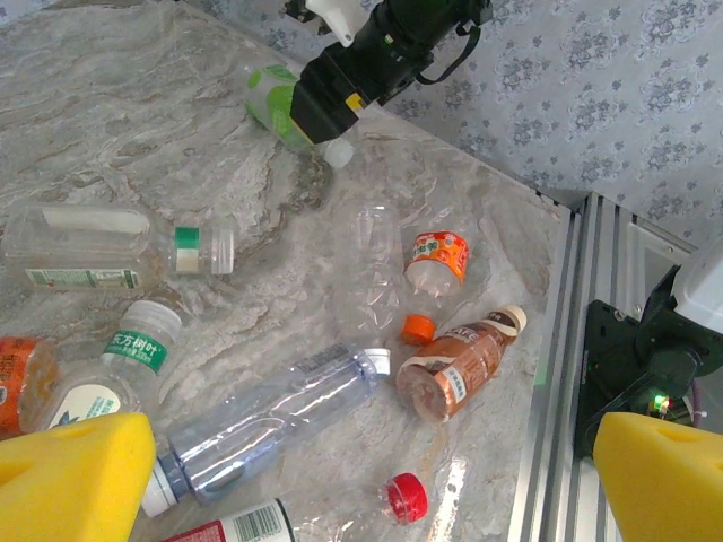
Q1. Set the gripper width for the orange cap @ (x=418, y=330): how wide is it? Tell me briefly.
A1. Probably around 3.0 centimetres.

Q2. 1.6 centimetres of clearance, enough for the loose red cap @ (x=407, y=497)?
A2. no

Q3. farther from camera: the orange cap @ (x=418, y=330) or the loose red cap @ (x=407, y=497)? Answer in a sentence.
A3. The orange cap lies farther out.

